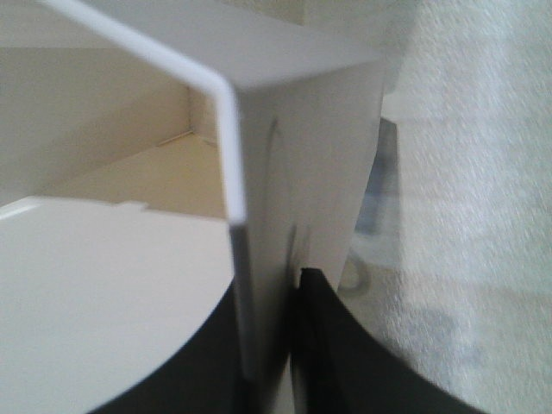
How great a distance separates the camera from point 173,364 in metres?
0.07

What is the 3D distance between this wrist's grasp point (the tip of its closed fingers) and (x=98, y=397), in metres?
0.15

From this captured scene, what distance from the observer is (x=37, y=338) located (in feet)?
0.83

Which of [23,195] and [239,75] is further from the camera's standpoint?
[23,195]

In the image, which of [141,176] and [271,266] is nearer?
[271,266]

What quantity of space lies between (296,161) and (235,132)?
0.105 ft

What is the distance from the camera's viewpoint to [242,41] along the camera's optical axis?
0.10 meters

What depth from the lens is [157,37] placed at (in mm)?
76

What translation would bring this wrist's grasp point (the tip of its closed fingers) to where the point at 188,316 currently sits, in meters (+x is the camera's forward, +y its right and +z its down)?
(0.159, -0.058, 0.050)

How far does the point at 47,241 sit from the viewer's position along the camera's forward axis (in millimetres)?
367

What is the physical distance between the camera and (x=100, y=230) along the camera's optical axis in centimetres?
40.9

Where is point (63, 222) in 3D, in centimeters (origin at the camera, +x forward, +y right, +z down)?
(41.7, -20.7, 2.9)

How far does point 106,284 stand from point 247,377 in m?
0.25

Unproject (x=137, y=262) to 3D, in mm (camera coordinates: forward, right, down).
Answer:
(347, -113, 56)

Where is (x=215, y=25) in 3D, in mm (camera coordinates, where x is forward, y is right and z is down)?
(106, -15, -41)

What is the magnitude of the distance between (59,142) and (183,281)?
0.17 metres

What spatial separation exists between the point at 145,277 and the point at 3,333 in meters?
0.10

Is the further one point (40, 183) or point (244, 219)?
point (40, 183)

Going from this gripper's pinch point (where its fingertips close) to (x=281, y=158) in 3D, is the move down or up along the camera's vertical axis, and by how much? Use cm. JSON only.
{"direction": "up", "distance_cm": 3.7}

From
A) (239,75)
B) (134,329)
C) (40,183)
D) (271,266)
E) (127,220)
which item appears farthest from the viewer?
(40,183)

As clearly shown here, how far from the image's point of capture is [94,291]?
297 mm

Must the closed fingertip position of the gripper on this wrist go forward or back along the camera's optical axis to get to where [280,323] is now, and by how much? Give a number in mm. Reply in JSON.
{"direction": "back", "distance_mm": 22}

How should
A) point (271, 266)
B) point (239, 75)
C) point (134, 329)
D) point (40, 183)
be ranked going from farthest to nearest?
point (40, 183) → point (134, 329) → point (271, 266) → point (239, 75)

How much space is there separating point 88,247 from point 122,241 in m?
0.03

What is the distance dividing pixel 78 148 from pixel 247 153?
380mm

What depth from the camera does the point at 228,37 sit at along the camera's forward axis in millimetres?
97

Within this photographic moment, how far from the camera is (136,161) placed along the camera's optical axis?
495 millimetres
